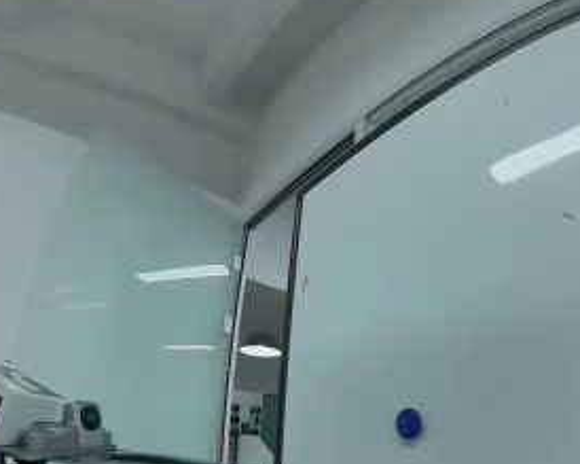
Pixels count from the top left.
[INFO] distance from camera to point (92, 342): 1.14 metres
[INFO] distance from camera to point (100, 393): 1.09 metres
[INFO] distance from camera to point (551, 198): 0.24 metres
[INFO] distance from camera to point (278, 232): 2.07 metres
[INFO] distance from camera to point (246, 104): 2.69 metres
[INFO] distance from camera to point (191, 450): 1.23 metres
[INFO] point (147, 365) distance from lens: 1.25 metres
